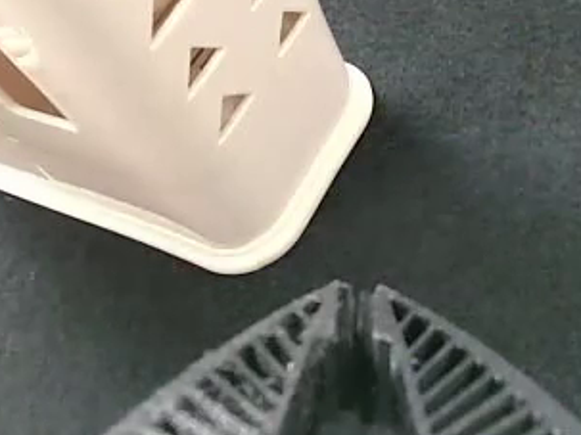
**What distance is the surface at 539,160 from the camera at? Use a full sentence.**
Looking through the camera, the surface at 539,160 is about 7.8 in away.

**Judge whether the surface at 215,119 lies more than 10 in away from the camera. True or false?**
False

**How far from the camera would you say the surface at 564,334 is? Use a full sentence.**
The surface at 564,334 is at a depth of 7.0 in.

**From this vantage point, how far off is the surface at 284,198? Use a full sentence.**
Relative to the camera, the surface at 284,198 sits at a depth of 8.1 in.

